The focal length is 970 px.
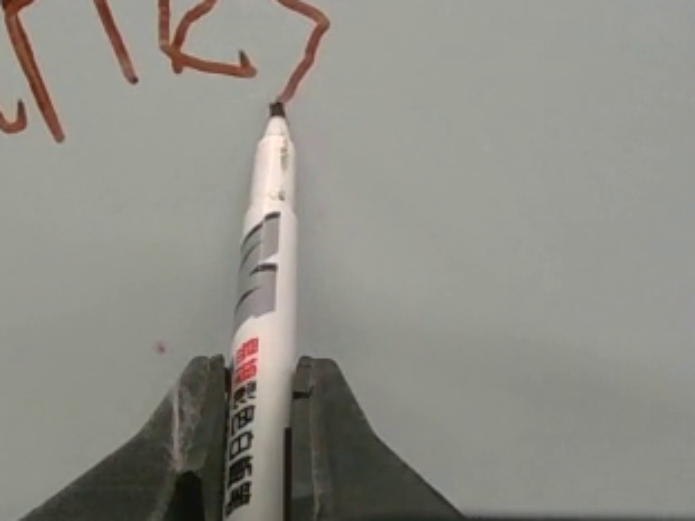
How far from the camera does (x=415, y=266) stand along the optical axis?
214mm

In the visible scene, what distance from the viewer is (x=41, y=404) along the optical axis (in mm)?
213

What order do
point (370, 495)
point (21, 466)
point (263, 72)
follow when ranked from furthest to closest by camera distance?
point (21, 466) → point (263, 72) → point (370, 495)

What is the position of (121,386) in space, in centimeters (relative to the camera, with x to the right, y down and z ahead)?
(-5.1, 2.8, 21.4)

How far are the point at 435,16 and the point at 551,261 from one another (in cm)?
6.2

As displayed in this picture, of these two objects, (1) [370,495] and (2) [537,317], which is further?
(2) [537,317]

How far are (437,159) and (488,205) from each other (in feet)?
0.053

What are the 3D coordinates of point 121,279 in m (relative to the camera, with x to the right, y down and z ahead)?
(-0.048, 0.004, 0.204)

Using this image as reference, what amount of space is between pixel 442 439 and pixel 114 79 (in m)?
0.114

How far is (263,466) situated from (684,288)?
142 millimetres

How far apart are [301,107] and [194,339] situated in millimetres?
57

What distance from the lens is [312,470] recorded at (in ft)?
0.314

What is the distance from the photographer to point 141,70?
189 mm

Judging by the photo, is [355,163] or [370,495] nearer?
[370,495]

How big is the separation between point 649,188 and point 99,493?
6.31 inches

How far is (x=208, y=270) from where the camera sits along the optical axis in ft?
0.679

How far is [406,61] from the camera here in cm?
19.7

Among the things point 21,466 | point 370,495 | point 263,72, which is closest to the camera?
point 370,495

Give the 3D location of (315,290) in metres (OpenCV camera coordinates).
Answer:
(-0.007, 0.007, 0.213)

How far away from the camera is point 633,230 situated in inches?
8.66

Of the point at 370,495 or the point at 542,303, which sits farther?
the point at 542,303

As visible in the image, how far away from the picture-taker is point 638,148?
21.3 centimetres

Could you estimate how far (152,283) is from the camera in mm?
206
